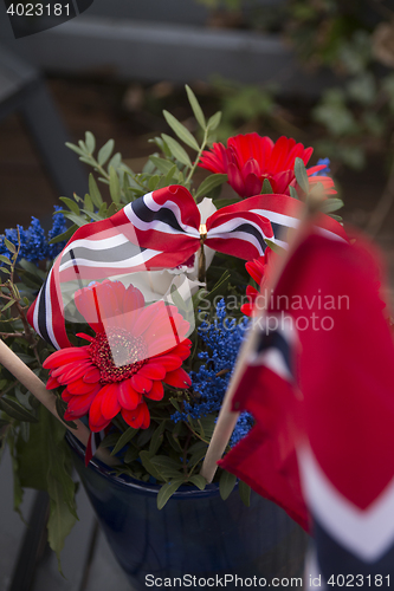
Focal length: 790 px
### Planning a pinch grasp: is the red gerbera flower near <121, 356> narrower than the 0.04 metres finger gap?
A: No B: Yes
A: No

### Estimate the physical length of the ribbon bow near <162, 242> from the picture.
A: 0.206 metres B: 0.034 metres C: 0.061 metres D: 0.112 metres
A: 0.206 metres

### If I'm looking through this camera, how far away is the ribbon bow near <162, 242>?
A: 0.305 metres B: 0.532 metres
B: 0.532 metres

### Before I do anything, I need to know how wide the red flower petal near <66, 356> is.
0.008 metres

